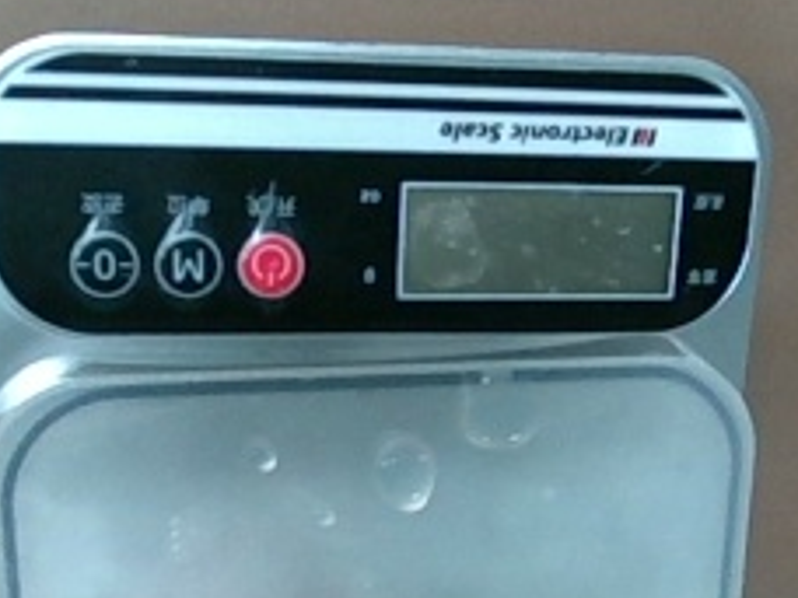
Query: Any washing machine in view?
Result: No.
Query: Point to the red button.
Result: [271, 260]
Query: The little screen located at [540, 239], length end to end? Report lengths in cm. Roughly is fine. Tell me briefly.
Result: End to end, the little screen located at [540, 239] spans about 5 centimetres.
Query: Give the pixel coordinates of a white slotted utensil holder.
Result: This photo doesn't show any white slotted utensil holder.
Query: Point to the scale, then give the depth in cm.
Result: [365, 519], 25 centimetres
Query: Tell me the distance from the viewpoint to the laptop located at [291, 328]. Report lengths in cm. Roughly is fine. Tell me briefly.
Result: There isn't a laptop in this view.
